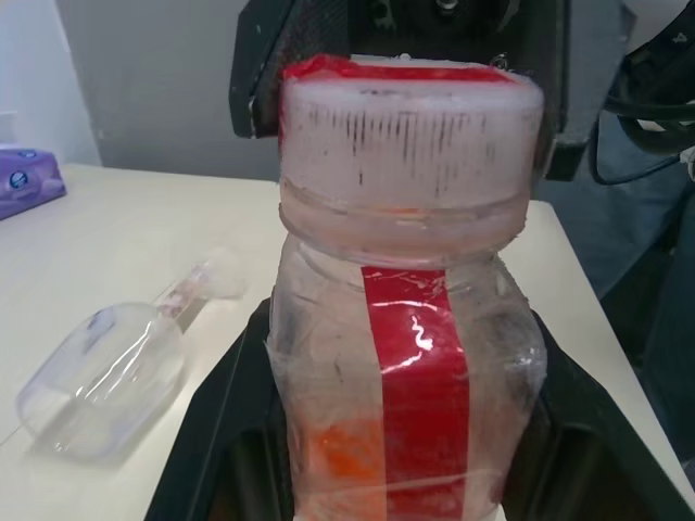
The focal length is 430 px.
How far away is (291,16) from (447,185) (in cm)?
3.7

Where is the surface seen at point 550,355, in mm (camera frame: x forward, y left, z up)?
(69, -32, -15)

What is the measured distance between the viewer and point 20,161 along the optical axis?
555mm

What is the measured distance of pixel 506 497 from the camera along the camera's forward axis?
2.70 inches

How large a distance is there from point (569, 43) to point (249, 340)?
0.068 m

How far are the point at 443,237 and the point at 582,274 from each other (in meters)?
0.440

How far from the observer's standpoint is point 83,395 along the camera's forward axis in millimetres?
245

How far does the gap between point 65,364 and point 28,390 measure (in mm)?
22

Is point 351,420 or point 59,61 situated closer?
point 351,420

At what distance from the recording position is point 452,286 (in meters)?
0.062

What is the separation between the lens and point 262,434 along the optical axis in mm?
59

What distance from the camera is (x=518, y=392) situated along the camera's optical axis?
0.060 m

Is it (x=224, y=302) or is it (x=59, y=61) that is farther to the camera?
(x=59, y=61)

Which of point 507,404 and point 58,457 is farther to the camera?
point 58,457

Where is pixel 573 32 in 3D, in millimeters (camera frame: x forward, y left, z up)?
(64, -34, 35)

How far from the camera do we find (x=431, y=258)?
0.060 metres

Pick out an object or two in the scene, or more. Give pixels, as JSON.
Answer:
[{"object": "wine glass", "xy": [103, 376]}]

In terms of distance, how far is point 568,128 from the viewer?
55 mm
